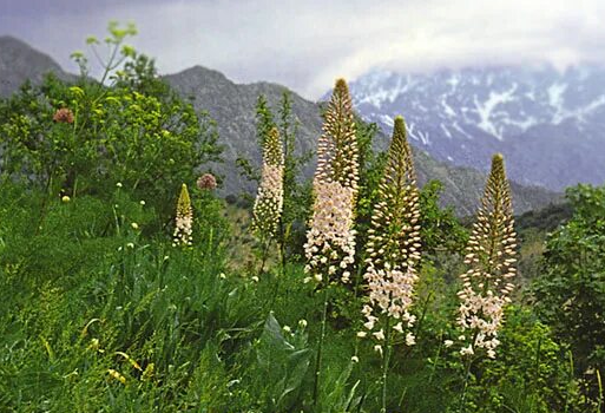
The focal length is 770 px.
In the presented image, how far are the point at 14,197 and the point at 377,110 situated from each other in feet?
9.97

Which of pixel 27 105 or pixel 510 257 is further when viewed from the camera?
pixel 27 105

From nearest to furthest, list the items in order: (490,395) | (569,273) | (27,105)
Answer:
(490,395) < (569,273) < (27,105)

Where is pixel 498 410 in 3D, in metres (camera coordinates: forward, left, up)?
(5.99, -1.54, -1.60)

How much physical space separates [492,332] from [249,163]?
23.4ft

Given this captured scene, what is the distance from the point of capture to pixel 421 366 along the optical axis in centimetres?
606

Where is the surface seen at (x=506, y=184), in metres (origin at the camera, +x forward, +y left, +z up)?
(3.64, -0.97, 0.10)

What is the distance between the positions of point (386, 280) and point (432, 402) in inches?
51.7

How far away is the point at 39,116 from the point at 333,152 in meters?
8.05

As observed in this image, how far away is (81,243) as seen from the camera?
4.51 m

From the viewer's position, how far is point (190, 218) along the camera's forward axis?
20.6 ft

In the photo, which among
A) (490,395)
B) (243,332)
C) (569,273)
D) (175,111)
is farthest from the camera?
(175,111)

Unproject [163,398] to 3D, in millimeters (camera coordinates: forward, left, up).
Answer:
(3075, 545, -754)

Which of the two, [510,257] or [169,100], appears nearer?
[510,257]

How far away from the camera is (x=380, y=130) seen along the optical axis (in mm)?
8679

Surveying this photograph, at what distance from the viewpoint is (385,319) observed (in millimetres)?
4489

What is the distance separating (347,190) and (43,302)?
1.59m

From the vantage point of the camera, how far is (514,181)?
344 inches

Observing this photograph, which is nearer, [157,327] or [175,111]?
[157,327]

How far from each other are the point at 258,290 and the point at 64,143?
4110 millimetres

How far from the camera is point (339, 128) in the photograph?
405cm

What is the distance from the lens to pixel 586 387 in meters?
7.63

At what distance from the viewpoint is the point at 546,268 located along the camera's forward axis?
337 inches
